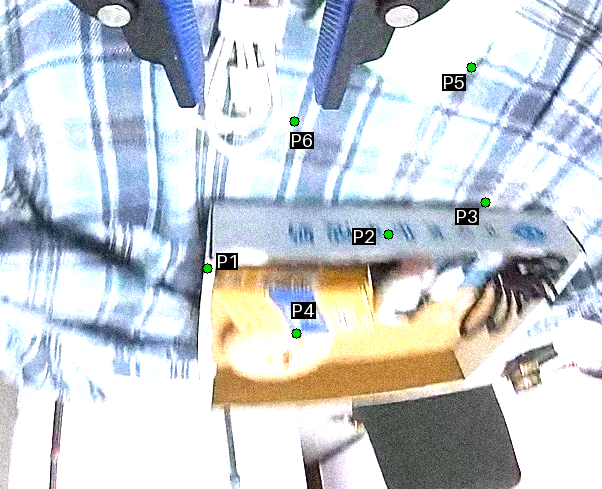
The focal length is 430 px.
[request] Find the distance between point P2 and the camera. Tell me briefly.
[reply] 21.3 centimetres.
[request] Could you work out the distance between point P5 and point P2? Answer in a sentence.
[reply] It comes to 9.2 centimetres.
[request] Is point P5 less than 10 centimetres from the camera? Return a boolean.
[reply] false
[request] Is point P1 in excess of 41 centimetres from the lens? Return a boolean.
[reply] false
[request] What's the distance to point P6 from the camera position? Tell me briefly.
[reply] Approximately 18.4 centimetres.
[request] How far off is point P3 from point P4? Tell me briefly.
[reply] Roughly 14.1 centimetres.
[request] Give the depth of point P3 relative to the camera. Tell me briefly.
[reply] 24.6 centimetres or so.
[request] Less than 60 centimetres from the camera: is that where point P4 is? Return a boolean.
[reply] true
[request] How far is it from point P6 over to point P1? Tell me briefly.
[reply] Approximately 7.6 centimetres.
